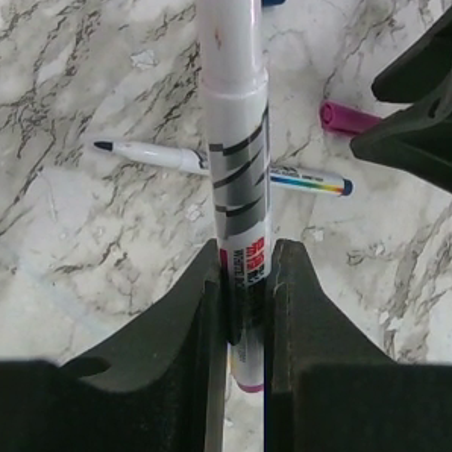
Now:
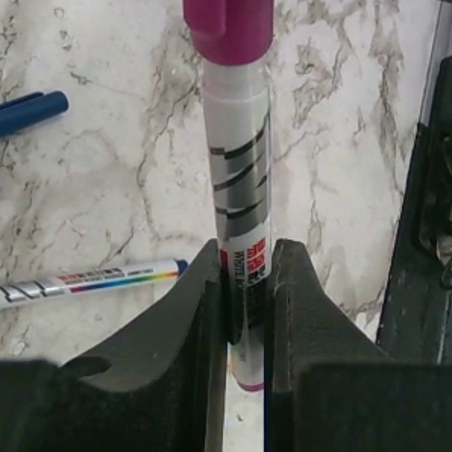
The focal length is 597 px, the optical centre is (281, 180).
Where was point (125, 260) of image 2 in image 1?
[297, 163]
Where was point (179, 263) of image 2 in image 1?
[345, 181]
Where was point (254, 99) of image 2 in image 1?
moved
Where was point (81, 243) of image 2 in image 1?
hidden
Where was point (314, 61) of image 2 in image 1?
out of view
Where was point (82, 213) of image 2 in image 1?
[272, 106]
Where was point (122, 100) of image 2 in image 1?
[327, 10]
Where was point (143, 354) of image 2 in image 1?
on the gripper
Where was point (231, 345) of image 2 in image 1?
on the gripper
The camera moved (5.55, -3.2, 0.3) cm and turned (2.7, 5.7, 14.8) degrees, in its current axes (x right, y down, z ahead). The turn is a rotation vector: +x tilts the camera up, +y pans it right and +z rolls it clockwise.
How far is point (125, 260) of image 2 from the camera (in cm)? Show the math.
Match in image 1: (297, 163)
Lens distortion: small
Corrected for the turn = (297, 163) rotated by (-2.7, -5.7, -14.8) degrees = (237, 195)
Shift in x = 237 - 125 = 112 px
Pixels from centre = 237 - 281 = -44 px
Depth = (focal length × move right - pixels from centre × move ahead) / shift = (597 × 5.55 - (-44) × 0.3) / 112 = (3313.35 - (-13.2)) / 112 = 3326.55 / 112 = 29.7 cm
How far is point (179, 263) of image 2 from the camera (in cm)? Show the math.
Match in image 1: (345, 181)
Lens distortion: small
Corrected for the turn = (345, 181) rotated by (-2.7, -5.7, -14.8) degrees = (288, 200)
Shift in x = 288 - 179 = 109 px
Pixels from centre = 288 - 281 = 7 px
Depth = (focal length × move right - pixels from centre × move ahead) / shift = (597 × 5.55 - 7 × 0.3) / 109 = (3313.35 - 2.1) / 109 = 3311.25 / 109 = 30.4 cm
